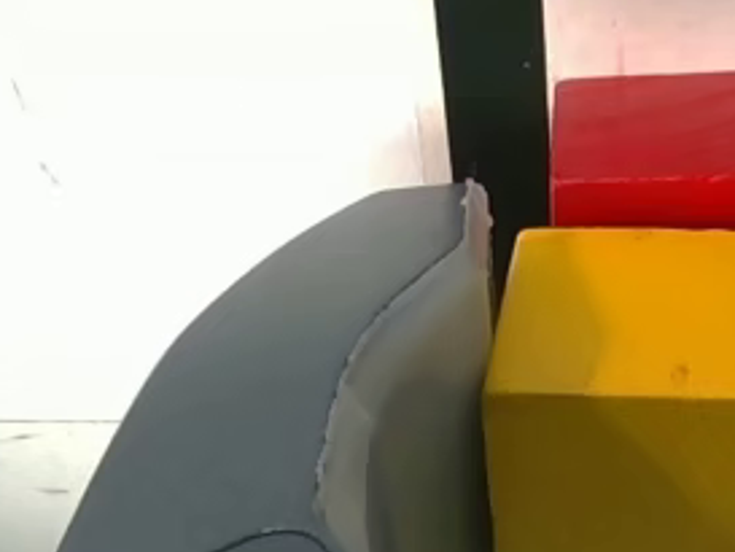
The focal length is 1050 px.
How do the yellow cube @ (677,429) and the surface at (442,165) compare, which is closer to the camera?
the yellow cube @ (677,429)
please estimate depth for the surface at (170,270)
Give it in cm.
21.4 centimeters
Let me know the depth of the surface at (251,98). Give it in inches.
7.5 inches
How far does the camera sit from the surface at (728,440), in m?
0.107 meters
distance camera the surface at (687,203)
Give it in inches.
5.5 inches
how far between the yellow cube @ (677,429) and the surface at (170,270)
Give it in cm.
12.9 centimeters
